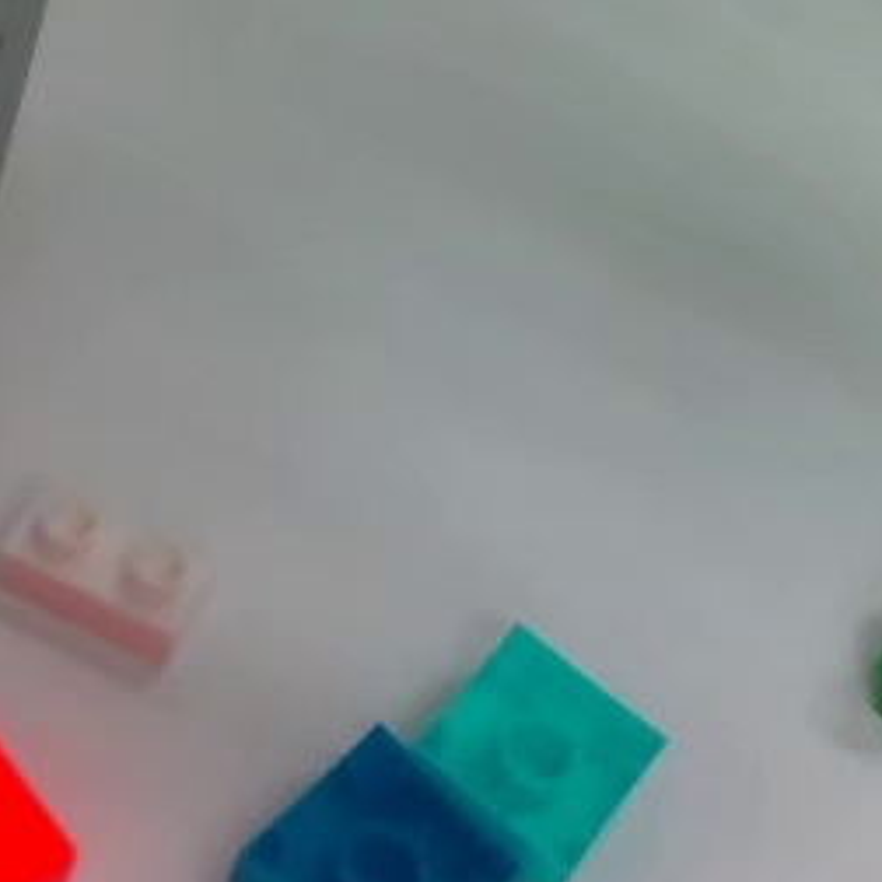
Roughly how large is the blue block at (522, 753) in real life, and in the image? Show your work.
Physical size: about 3.0 cm
Endpoints: (455, 700), (606, 819)
Apparent size = sqrt((606 - 455)^2 + (819 - 700)^2) = 192 px
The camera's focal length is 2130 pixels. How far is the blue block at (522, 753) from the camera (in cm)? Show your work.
Distance = focal length * physical size / apparent size = 2130 * 3.0 / 192 = 33.3 cm
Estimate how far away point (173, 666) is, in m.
0.342
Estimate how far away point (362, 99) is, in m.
0.450
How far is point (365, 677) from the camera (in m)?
0.352
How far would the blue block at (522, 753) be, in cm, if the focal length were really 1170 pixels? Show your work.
Distance = focal length * physical size / apparent size = 1170 * 3.0 / 192 = 18.3 cm
